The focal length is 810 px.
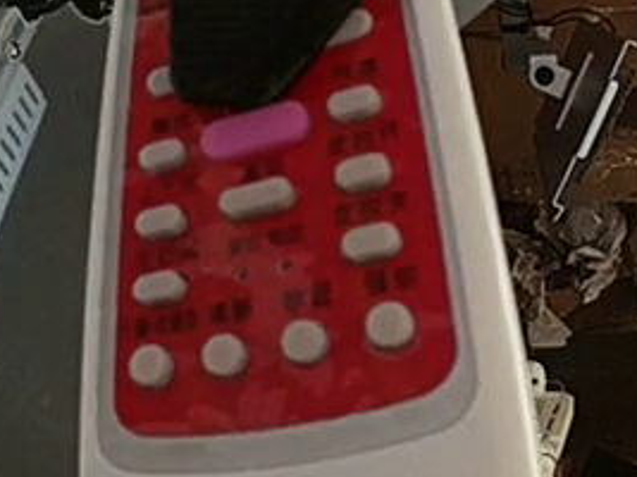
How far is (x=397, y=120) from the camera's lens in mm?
95

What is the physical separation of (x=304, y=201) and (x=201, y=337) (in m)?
0.020

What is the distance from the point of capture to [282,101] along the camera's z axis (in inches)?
3.94

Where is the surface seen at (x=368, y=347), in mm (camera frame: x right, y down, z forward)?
(5, 11, 84)

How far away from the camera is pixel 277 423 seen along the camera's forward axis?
84 mm

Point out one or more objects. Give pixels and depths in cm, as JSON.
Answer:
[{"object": "red button panel", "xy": [273, 234], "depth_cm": 9.3}]

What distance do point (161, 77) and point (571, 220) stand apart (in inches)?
133.63

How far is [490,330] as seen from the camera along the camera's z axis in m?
0.082

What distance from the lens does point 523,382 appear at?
3.11 inches

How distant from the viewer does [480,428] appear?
0.078 m

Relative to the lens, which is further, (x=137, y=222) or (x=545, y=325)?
(x=545, y=325)

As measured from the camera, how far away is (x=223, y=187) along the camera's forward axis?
9.8 centimetres

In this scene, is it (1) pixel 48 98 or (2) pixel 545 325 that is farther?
(2) pixel 545 325

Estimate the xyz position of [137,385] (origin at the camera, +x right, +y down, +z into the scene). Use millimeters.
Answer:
(-20, 17, 89)

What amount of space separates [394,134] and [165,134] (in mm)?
30

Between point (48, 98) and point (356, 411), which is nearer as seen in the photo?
point (356, 411)

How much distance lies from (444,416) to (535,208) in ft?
10.807

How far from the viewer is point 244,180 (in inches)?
3.82
